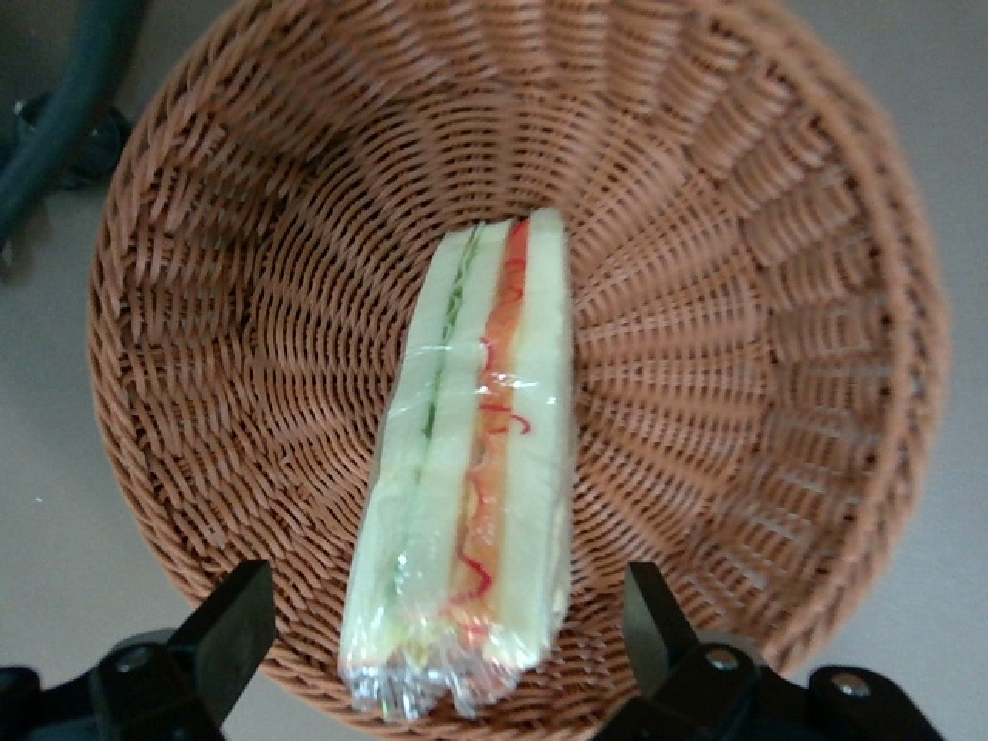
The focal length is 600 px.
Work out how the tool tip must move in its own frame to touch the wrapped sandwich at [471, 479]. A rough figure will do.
Right 5 mm, then up 28 mm, then back 5 mm
